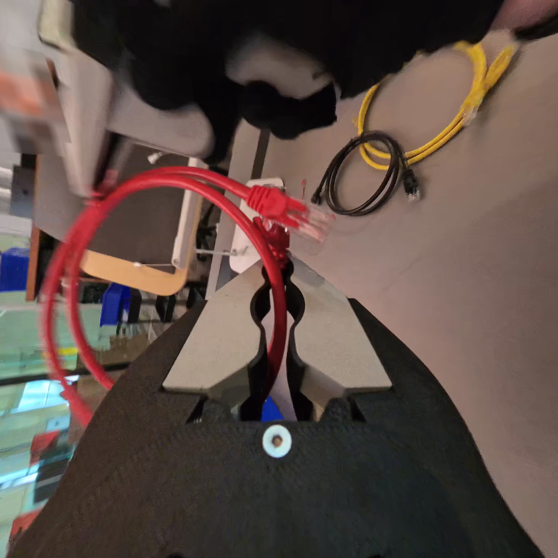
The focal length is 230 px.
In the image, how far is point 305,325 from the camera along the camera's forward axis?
83 millimetres

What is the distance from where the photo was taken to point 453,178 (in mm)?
258

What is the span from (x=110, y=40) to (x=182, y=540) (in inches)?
6.13

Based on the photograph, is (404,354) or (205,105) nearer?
(404,354)

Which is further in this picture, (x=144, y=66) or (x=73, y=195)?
(x=73, y=195)

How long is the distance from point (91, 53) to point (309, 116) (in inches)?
4.31

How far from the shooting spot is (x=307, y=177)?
43.3 cm

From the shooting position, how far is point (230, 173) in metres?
0.69

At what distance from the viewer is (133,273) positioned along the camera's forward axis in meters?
0.46

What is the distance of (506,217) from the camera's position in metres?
0.22

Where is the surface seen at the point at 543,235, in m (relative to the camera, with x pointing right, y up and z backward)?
(0.230, 0.038, -0.204)

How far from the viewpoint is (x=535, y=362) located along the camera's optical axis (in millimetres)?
201

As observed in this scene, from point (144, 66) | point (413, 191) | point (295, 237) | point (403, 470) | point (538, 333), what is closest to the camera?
point (403, 470)

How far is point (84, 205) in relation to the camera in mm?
454

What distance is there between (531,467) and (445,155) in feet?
1.01

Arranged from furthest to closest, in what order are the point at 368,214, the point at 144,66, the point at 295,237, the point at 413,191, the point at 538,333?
the point at 295,237, the point at 368,214, the point at 413,191, the point at 538,333, the point at 144,66

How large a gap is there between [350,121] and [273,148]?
20.5 cm

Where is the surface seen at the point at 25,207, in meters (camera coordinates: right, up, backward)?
(-1.572, 0.444, -1.451)

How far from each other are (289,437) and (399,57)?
0.589 feet

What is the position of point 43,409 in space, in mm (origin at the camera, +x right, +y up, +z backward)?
(-4423, -2445, -4401)

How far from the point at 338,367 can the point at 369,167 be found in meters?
0.35

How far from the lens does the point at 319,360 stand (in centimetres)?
7.0

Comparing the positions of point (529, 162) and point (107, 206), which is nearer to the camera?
point (107, 206)

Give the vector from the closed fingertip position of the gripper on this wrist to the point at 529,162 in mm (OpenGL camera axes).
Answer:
(228, 90, -62)

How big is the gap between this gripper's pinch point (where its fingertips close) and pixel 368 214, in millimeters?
234

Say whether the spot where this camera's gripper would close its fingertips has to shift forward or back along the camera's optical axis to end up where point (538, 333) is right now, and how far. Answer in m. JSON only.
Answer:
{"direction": "forward", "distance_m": 0.050}

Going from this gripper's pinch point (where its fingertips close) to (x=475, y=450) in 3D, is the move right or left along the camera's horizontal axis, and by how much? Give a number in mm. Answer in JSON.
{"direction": "right", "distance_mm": 43}
